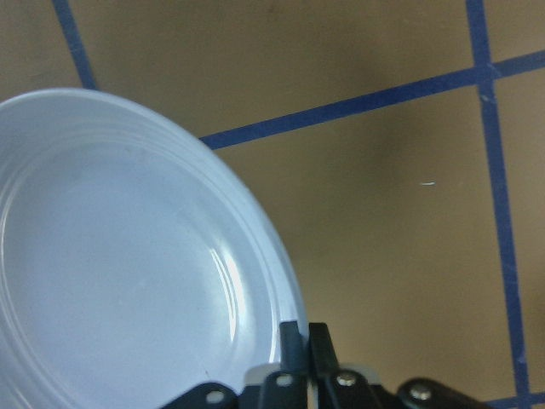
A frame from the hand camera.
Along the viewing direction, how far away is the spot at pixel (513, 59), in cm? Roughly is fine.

It's about 23cm away.

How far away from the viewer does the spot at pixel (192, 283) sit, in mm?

184mm or so.

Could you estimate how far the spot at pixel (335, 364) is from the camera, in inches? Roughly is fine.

Close to 5in.

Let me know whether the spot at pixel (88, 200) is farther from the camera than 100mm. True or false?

true

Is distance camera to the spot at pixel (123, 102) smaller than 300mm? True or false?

true

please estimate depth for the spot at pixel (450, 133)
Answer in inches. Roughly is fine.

10in.

